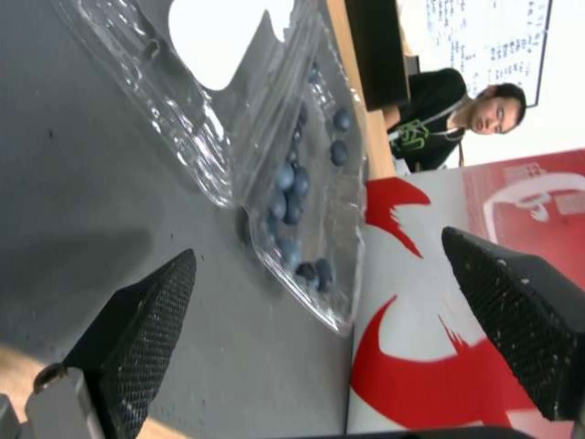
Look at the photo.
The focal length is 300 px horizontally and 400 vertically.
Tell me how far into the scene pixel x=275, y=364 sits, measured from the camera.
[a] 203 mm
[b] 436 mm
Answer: [a]
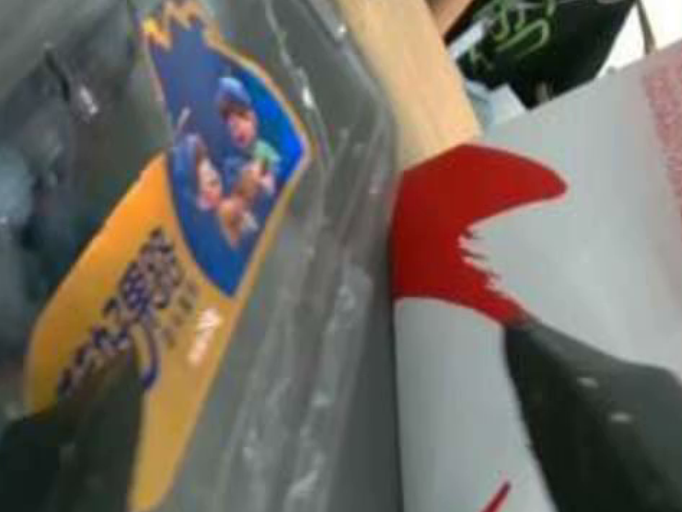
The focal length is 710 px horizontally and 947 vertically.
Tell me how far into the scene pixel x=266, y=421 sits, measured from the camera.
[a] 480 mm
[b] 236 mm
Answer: [b]
